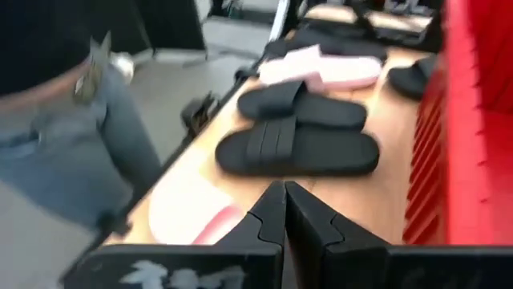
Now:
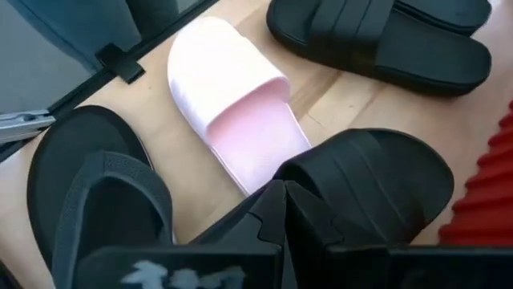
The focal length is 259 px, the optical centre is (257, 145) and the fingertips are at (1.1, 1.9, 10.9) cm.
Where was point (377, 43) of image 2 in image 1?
[293, 155]
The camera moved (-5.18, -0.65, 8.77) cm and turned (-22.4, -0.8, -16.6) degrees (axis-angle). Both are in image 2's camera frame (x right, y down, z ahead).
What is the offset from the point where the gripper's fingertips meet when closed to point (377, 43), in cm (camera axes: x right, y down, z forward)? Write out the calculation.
In image 1: (293, 155)
Lens distortion: small
Without the rotation = (293, 155) rotated by (22.4, 0.8, 16.6) degrees = (309, 63)
Shift in x = 309 - 377 = -68 px
Pixels from centre = 309 - 257 = 52 px
Depth = (focal length * move right - pixels from centre * move ahead) / shift = (259 * (-5.18) - 52 * 8.77) / (-68) = (-1341.62 - 456.04) / (-68) = -1797.66 / (-68) = 26.4 cm
Right of the camera ~ 12.4 cm
Down from the camera ~ -10.6 cm
From the fingertips = (right, down, depth) - fingertips = (12.4, -10.6, 26.4) - (1.1, 1.9, 10.9) = (11.3, -12.5, 15.5) cm
If I closed now, would that point be between the fingertips? no
